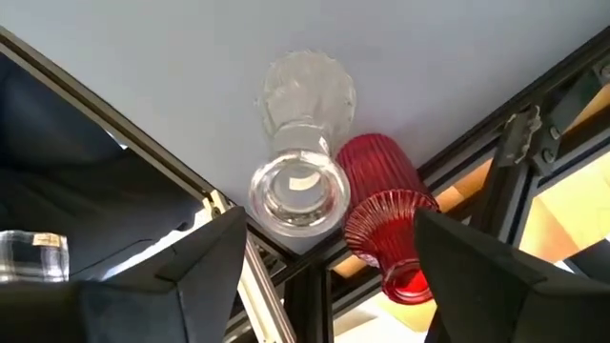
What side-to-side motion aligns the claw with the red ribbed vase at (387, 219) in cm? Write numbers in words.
four centimetres to the right
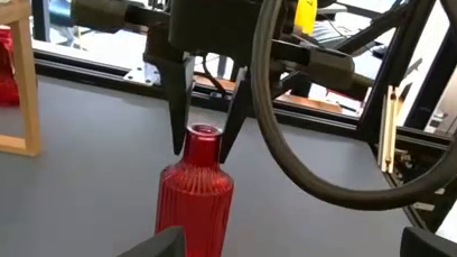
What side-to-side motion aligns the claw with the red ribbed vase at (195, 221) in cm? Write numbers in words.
six centimetres to the left
